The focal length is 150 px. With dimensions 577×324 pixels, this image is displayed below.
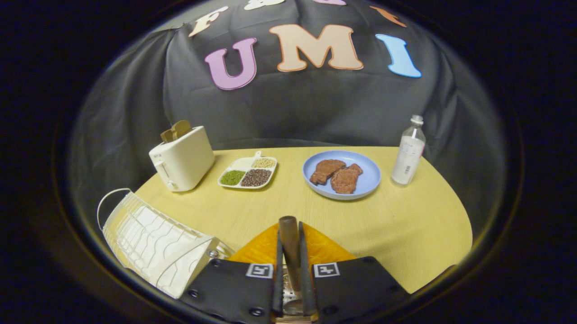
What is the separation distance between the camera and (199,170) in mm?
419

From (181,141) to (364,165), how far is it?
20.82 inches

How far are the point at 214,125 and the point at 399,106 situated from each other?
0.895 metres

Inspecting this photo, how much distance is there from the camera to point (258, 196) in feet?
1.141

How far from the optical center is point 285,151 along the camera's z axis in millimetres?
532

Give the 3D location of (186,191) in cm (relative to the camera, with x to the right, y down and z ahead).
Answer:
(-34.1, 8.9, 39.2)

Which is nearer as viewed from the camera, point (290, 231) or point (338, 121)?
point (290, 231)

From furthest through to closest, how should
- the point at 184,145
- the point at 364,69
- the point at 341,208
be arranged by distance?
1. the point at 364,69
2. the point at 184,145
3. the point at 341,208

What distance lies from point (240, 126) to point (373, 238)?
70.9 cm

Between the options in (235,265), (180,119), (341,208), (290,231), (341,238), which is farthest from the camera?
(180,119)

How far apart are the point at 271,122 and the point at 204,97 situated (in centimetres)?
40.1

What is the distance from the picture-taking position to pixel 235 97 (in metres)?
0.570

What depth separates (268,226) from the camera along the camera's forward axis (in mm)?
268

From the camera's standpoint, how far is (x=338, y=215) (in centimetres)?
26.9

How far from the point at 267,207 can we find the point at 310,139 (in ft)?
1.426

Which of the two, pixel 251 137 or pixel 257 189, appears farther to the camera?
pixel 251 137

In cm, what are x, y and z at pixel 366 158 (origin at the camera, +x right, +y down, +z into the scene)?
(21.9, -3.3, 39.0)

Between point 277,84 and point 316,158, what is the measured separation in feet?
1.284

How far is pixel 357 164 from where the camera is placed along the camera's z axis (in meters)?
0.399

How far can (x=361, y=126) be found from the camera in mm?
557

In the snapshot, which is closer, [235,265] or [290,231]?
[235,265]

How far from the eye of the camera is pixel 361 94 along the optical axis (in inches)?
18.66

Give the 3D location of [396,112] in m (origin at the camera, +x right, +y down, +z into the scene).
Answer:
(0.454, -0.273, 0.473)
